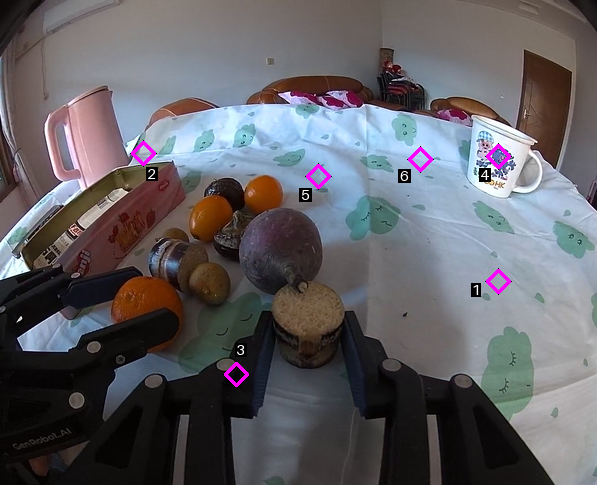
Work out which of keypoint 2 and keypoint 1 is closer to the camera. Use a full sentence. Comparing how far keypoint 2 and keypoint 1 are from the camera, the nearer is keypoint 1.
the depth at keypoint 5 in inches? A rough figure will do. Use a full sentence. Keypoint 5 has a depth from the camera of 11 inches.
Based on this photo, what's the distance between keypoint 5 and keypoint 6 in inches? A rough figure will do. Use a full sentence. The distance of keypoint 5 from keypoint 6 is about 7 inches.
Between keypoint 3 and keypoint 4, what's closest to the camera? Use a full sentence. Of keypoint 3 and keypoint 4, the shallower in depth is keypoint 3.
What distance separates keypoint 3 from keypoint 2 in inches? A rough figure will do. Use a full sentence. The actual distance between keypoint 3 and keypoint 2 is close to 23 inches.
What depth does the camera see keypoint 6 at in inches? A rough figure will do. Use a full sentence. From the lens, keypoint 6 is about 13 inches away.
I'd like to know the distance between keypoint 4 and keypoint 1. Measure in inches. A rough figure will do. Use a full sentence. The real-world distance between keypoint 4 and keypoint 1 is approximately 7 inches.
